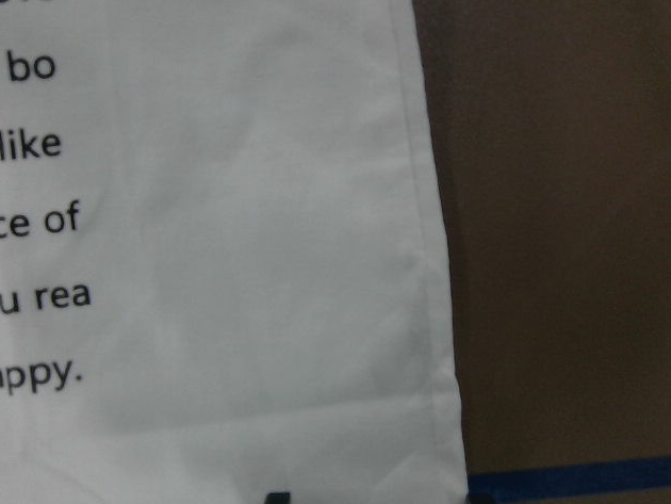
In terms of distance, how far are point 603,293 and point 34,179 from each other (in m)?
0.174

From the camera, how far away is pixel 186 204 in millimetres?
146

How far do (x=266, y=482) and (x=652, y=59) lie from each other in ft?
0.566

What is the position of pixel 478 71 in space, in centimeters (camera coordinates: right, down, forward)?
(4.3, -5.4, 14.6)

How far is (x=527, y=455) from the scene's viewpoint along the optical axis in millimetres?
153

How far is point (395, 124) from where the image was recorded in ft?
0.475

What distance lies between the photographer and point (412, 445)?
15.0cm

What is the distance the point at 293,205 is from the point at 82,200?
62 mm

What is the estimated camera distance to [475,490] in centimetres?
15.3

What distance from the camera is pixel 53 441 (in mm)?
149

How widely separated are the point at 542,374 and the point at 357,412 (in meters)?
0.058

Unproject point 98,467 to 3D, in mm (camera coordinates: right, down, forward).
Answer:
(-72, 66, 150)

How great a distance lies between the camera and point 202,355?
149mm

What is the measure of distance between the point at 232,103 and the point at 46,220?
2.57 inches

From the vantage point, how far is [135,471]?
150 mm

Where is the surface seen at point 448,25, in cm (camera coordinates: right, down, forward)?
(3.4, -6.7, 14.6)

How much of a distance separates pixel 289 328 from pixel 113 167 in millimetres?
71

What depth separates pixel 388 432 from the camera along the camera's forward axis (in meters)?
0.150
